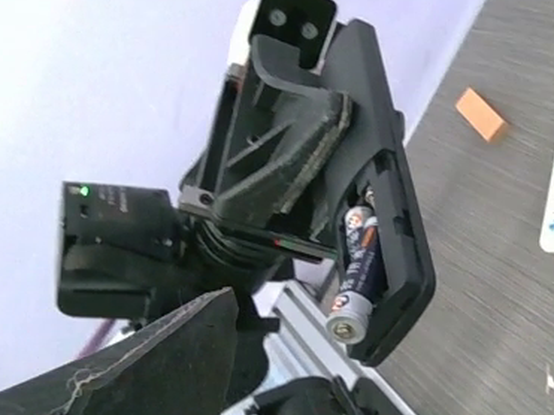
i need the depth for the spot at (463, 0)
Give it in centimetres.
76.5
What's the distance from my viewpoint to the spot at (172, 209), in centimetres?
36.9
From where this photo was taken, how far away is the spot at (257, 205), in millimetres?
266
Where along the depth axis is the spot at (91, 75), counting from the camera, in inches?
26.2
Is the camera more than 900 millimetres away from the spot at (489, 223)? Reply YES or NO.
NO
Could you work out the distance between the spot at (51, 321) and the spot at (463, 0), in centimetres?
59.1
